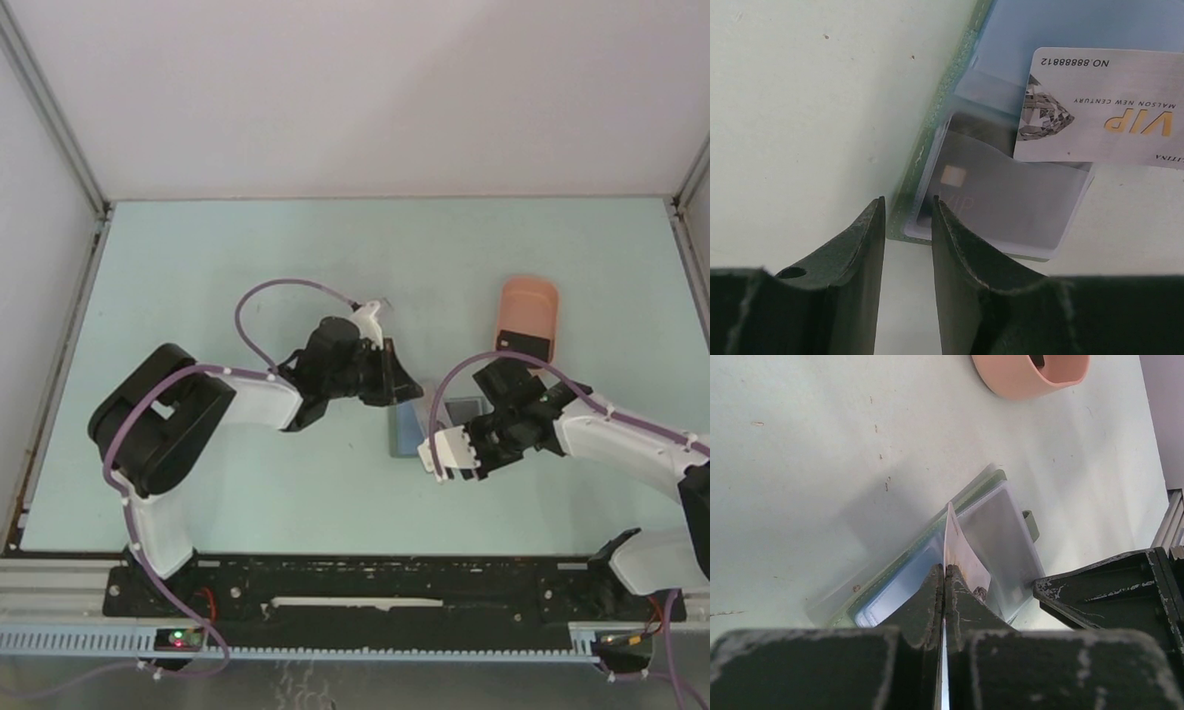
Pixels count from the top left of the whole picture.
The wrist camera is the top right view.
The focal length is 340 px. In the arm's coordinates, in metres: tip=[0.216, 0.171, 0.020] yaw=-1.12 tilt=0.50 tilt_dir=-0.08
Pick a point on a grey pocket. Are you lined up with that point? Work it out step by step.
Grey pocket: pixel (1038, 213)
Spot straight below the gripper: (904, 199)
Gap right in the image: about 0.068 m
Gap up in the image: about -0.015 m
Image right, in the arm's axes = (cos(yaw), sin(yaw)) = (cos(-1.12), sin(-1.12)) = (0.436, -0.900)
Image up, in the arm's axes = (-sin(yaw), cos(yaw)) = (0.900, 0.436)
Move = gap right * image right + gap up * image up = 0.068 * (0.436, -0.900) + (-0.015) * (0.900, 0.436) = (0.016, -0.068) m
New position = tip + move = (0.216, 0.171) + (0.016, -0.068) = (0.232, 0.103) m
Distance to move = sqrt(0.016^2 + (-0.068)^2) = 0.070 m
Lined up (within 0.02 m)? 0.070 >= 0.02, so no
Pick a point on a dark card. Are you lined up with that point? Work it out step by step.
Dark card: pixel (991, 190)
Spot straight below the gripper: (904, 199)
Gap right in the image: about 0.040 m
Gap up in the image: about 0.002 m
Image right, in the arm's axes = (cos(yaw), sin(yaw)) = (cos(-1.12), sin(-1.12)) = (0.436, -0.900)
Image up, in the arm's axes = (-sin(yaw), cos(yaw)) = (0.900, 0.436)
Move = gap right * image right + gap up * image up = 0.040 * (0.436, -0.900) + 0.002 * (0.900, 0.436) = (0.019, -0.035) m
New position = tip + move = (0.216, 0.171) + (0.019, -0.035) = (0.235, 0.136) m
Distance to move = sqrt(0.019^2 + (-0.035)^2) = 0.040 m
Lined up (within 0.02 m)? 0.040 >= 0.02, so no
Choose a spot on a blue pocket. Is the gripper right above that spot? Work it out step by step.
Blue pocket: pixel (1078, 17)
Spot straight below the gripper: (904, 199)
Gap right in the image: about 0.072 m
Gap up in the image: about 0.076 m
Image right, in the arm's axes = (cos(yaw), sin(yaw)) = (cos(-1.12), sin(-1.12)) = (0.436, -0.900)
Image up, in the arm's axes = (-sin(yaw), cos(yaw)) = (0.900, 0.436)
Move = gap right * image right + gap up * image up = 0.072 * (0.436, -0.900) + 0.076 * (0.900, 0.436) = (0.100, -0.032) m
New position = tip + move = (0.216, 0.171) + (0.100, -0.032) = (0.316, 0.139) m
Distance to move = sqrt(0.100^2 + (-0.032)^2) = 0.105 m
Lined up (within 0.02 m)? 0.105 >= 0.02, so no
